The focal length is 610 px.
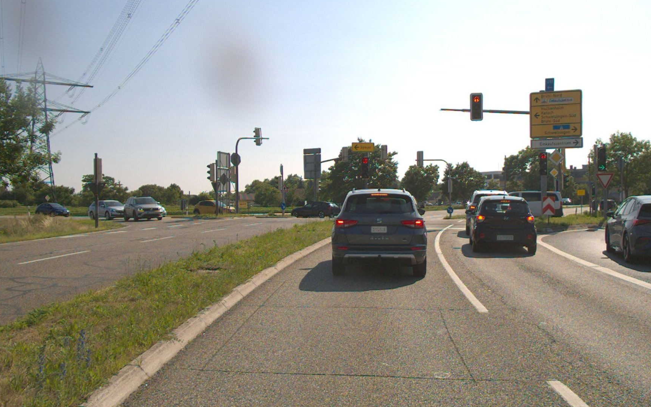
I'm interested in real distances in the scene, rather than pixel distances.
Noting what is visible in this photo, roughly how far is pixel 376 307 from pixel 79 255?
31.5 ft

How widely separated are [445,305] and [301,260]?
620 centimetres

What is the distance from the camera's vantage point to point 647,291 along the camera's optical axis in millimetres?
9751

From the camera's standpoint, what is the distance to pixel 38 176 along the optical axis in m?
22.8

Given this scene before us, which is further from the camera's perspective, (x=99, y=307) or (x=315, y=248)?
(x=315, y=248)

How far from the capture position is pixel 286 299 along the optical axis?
8878 millimetres

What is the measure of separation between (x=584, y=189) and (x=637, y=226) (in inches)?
2464

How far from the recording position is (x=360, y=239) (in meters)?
10.8

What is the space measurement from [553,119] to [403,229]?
2233cm

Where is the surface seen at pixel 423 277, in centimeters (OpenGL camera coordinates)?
(181, -131, -1117)

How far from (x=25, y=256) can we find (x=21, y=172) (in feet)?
22.2

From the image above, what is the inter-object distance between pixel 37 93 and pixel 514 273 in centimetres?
1672

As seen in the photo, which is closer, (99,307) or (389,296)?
(99,307)

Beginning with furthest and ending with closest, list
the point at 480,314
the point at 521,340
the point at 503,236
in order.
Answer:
the point at 503,236, the point at 480,314, the point at 521,340

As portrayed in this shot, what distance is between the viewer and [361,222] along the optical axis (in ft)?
35.7

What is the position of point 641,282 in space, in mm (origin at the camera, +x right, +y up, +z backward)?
(5646, -1340, -10697)

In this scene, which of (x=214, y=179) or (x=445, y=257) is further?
(x=214, y=179)

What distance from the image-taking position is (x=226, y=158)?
141ft

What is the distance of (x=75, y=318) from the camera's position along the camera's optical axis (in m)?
6.73

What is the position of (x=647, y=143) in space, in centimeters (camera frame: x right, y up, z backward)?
(3753, 662, -6953)

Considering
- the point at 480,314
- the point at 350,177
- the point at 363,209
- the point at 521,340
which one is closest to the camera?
the point at 521,340

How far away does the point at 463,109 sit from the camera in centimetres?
3163

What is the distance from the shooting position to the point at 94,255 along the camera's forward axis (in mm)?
14879
